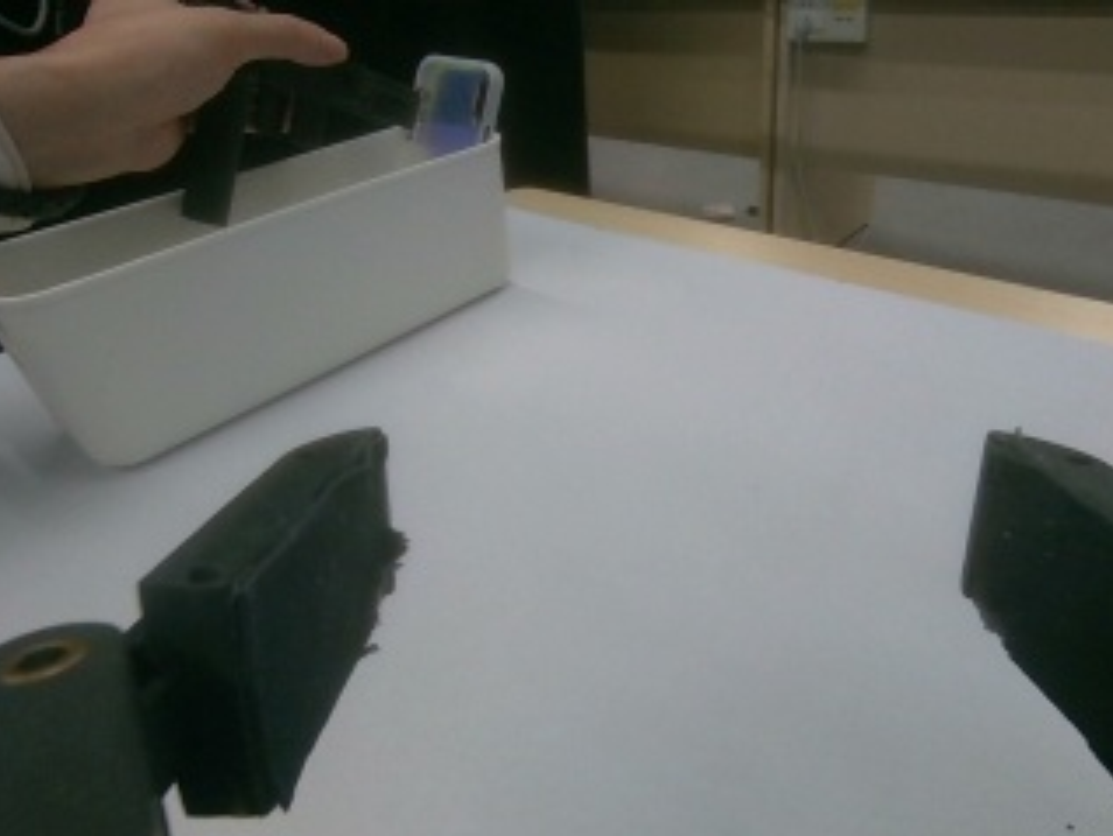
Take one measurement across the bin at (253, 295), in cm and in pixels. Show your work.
Physical span ~ 26.5 cm
Edges: (22, 371), (502, 168)
Apparent span = sqrt((502 - 22)**2 + (371 - 168)**2) = 521 px
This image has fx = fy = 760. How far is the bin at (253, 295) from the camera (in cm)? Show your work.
Depth = focal length * physical span / apparent span = 760 * 26.5 / 521 = 38.7 cm
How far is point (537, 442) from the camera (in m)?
0.36
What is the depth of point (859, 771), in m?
0.21
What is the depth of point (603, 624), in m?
0.26
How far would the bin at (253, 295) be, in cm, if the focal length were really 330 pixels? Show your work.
Depth = focal length * physical span / apparent span = 330 * 26.5 / 521 = 16.8 cm
